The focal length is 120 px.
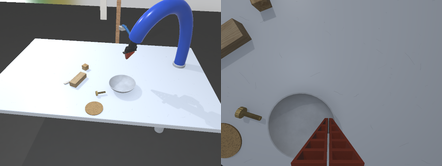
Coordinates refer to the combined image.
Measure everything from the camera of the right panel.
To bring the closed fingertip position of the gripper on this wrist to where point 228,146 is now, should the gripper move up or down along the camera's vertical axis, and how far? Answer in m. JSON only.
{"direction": "down", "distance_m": 0.123}

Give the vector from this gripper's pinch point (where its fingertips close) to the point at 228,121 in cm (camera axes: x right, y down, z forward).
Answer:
(-27.7, 5.5, 16.6)

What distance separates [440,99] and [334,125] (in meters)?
0.332

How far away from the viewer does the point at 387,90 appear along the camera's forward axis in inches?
12.28

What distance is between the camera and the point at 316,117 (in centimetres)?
31.6

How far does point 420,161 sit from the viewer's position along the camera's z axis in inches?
12.85

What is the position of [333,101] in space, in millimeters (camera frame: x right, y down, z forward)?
(6, 50, 316)

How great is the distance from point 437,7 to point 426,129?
313 mm

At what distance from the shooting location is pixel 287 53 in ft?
1.008

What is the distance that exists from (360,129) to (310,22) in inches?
12.20

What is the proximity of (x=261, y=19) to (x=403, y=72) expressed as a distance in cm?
38.8

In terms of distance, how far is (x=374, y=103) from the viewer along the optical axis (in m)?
0.315

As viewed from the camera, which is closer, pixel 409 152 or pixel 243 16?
pixel 243 16

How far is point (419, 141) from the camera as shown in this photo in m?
0.322

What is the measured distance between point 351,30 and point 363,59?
78mm

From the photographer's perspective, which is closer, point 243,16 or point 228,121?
point 243,16

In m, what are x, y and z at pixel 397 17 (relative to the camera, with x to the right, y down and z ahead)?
(0.165, -0.165, 0.297)

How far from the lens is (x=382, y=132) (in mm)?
321

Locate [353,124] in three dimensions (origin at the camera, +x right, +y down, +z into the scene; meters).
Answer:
(0.060, 0.113, 0.320)

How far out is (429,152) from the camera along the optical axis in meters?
0.324

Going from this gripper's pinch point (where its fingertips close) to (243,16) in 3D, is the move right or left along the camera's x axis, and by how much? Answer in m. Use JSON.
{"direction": "left", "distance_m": 0.220}

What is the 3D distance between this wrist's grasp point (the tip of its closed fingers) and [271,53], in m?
0.248

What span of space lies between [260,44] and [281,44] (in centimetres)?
5.4

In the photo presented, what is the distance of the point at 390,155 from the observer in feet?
1.070
